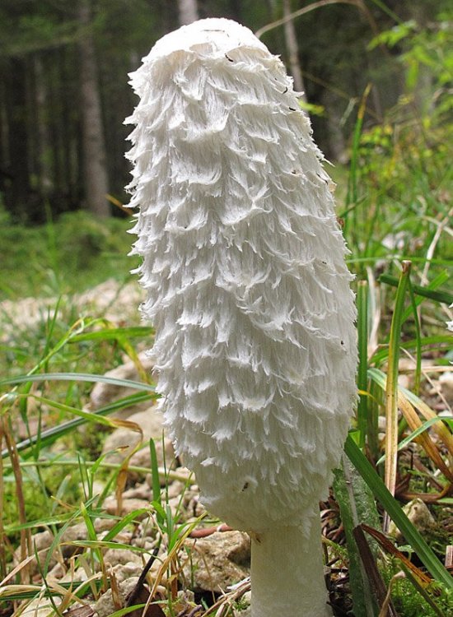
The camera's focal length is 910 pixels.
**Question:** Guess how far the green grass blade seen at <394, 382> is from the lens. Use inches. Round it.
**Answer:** 11 in

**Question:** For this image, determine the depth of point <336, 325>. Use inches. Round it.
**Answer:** 10 in

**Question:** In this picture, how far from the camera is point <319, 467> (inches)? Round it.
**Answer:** 10 in

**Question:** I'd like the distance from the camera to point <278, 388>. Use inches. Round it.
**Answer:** 9 in

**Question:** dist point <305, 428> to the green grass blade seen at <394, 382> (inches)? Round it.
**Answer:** 2 in

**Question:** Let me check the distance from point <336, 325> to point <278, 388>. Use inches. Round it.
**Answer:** 1 in

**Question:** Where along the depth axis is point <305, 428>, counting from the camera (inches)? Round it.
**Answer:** 10 in

